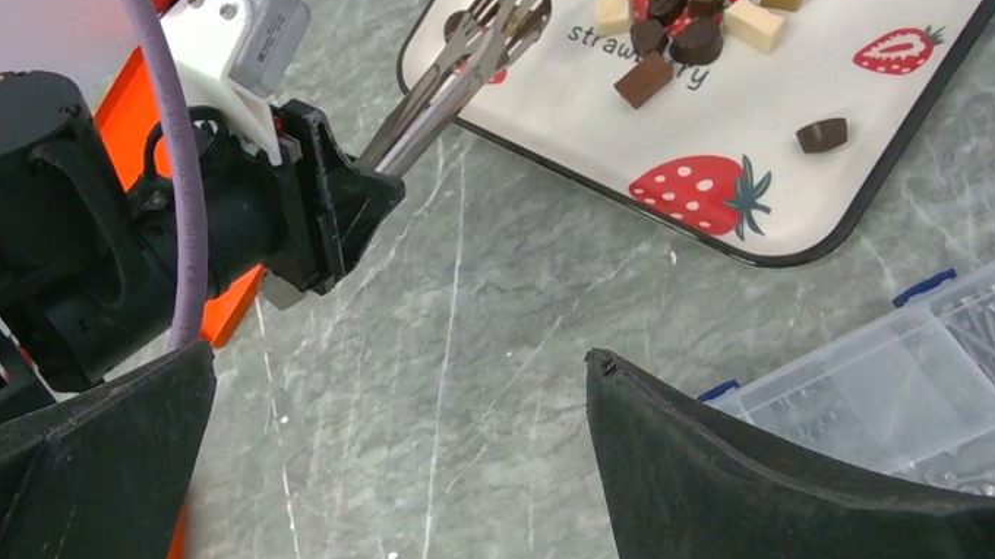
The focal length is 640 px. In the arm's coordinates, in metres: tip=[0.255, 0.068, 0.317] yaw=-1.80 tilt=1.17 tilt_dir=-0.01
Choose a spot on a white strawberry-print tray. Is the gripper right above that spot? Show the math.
White strawberry-print tray: pixel (697, 158)
Where the gripper would land: (629, 409)
Gap right in the image ≈ 0.058 m
Gap up in the image ≈ 0.164 m
Image right, in the arm's axes = (cos(yaw), sin(yaw)) = (cos(-1.80), sin(-1.80)) = (-0.227, -0.974)
Image up, in the arm's axes = (-sin(yaw), cos(yaw)) = (0.974, -0.227)
Move = gap right * image right + gap up * image up = 0.058 * (-0.227, -0.974) + 0.164 * (0.974, -0.227) = (0.147, -0.094) m
Goal = tip + move = (0.255, 0.068) + (0.147, -0.094) = (0.402, -0.026) m
Length of the move = sqrt(0.147^2 + (-0.094)^2) = 0.174 m
Lined up (within 0.02 m)? 0.174 >= 0.02, so no
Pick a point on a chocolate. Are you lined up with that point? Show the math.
Chocolate: pixel (667, 3)
Where the gripper would land: (629, 409)
Gap right in the image ≈ 0.052 m
Gap up in the image ≈ 0.275 m
Image right, in the arm's axes = (cos(yaw), sin(yaw)) = (cos(-1.80), sin(-1.80)) = (-0.227, -0.974)
Image up, in the arm's axes = (-sin(yaw), cos(yaw)) = (0.974, -0.227)
Move = gap right * image right + gap up * image up = 0.052 * (-0.227, -0.974) + 0.275 * (0.974, -0.227) = (0.256, -0.113) m
Goal = tip + move = (0.255, 0.068) + (0.256, -0.113) = (0.511, -0.045) m
Length of the move = sqrt(0.256^2 + (-0.113)^2) = 0.280 m
Lined up (within 0.02 m)? 0.280 >= 0.02, so no
